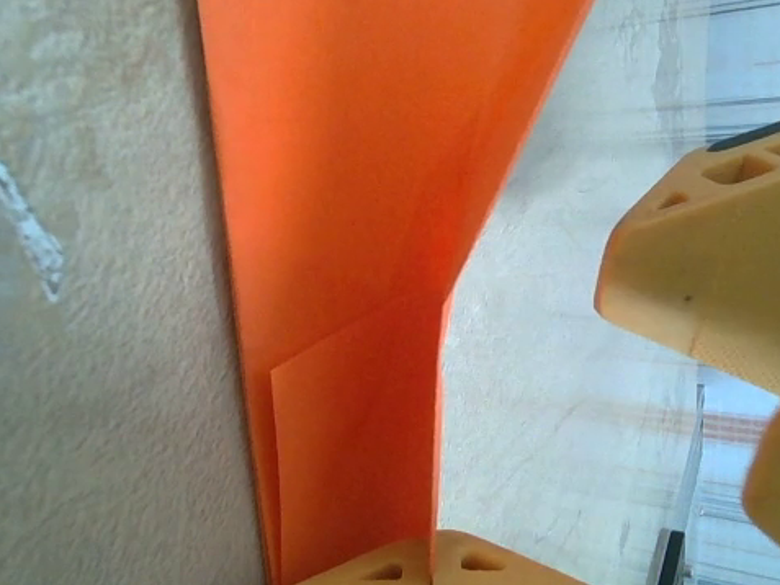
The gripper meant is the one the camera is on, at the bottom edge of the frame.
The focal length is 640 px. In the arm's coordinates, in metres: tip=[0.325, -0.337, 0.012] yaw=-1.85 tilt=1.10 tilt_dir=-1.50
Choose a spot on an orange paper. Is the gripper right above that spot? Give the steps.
Orange paper: pixel (363, 187)
Going straight down, the gripper lands at: (376, 547)
Gap right in the image ≈ -0.009 m
Gap up in the image ≈ 0.054 m
Image right, in the arm's axes = (cos(yaw), sin(yaw)) = (cos(-1.85), sin(-1.85)) = (-0.276, -0.961)
Image up, in the arm's axes = (-sin(yaw), cos(yaw)) = (0.961, -0.276)
Move = gap right × image right + gap up × image up = -0.009 × (-0.276, -0.961) + 0.054 × (0.961, -0.276) = (0.054, -0.006) m
Target = tip + move = (0.325, -0.337) + (0.054, -0.006) = (0.379, -0.343) m
Distance to move = √(0.054² + (-0.006)²) = 0.054 m
Lined up (within 0.02 m)? 0.054 ≥ 0.02, so no
